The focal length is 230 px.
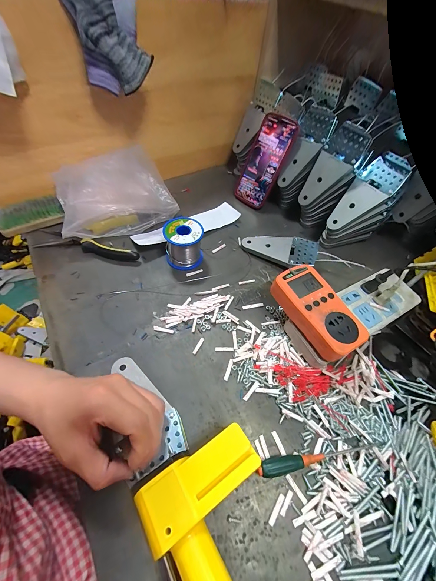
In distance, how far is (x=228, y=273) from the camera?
42.0 cm

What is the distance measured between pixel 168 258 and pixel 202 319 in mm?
142

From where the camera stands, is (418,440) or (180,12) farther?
(180,12)

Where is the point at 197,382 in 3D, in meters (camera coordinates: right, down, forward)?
(-0.026, 0.121, 0.306)

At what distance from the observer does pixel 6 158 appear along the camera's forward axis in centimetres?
39.7

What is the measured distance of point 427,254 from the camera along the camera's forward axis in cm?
43.8

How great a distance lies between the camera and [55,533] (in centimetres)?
25.8

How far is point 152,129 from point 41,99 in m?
0.186

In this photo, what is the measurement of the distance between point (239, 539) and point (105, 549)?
127 mm

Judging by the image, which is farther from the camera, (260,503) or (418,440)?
(418,440)

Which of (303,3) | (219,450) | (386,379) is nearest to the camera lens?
(219,450)

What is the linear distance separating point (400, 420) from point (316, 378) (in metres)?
0.110

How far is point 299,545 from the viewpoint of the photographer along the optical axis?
0.229 meters

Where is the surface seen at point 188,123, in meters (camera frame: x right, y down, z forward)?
(-0.066, -0.378, 0.528)

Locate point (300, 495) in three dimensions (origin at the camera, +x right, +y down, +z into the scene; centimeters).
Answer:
(8.8, 22.0, 24.9)

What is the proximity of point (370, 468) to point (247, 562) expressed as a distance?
0.527 feet

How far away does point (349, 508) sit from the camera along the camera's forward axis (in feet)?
0.799

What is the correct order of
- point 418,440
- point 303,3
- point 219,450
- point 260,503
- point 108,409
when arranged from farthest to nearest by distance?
1. point 303,3
2. point 418,440
3. point 260,503
4. point 219,450
5. point 108,409

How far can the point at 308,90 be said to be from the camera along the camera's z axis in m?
0.521

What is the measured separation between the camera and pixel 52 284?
0.380m

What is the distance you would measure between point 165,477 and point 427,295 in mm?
452

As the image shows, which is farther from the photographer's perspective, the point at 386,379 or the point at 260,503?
the point at 386,379

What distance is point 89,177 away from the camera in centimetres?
42.0
